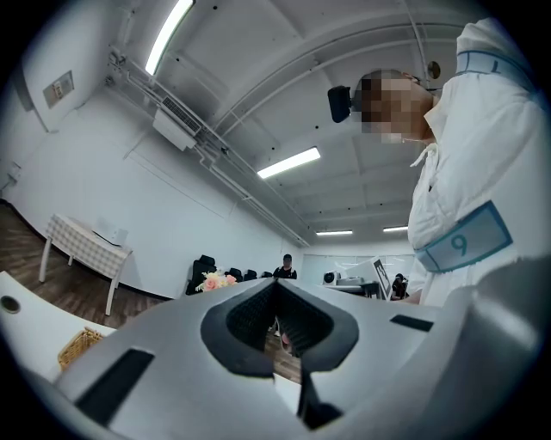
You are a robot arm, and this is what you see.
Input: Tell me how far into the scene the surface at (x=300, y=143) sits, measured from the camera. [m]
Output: Looks like 2.404m.
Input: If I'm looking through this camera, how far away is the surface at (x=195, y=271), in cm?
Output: Roughly 211.4cm from the viewpoint.
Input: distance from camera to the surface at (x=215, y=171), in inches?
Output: Looks like 95.2in.
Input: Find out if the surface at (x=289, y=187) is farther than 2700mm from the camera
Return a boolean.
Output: True
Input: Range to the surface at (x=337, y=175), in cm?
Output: 301.3cm, roughly.
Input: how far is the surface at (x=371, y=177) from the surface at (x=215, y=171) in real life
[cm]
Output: Approximately 362.4cm.
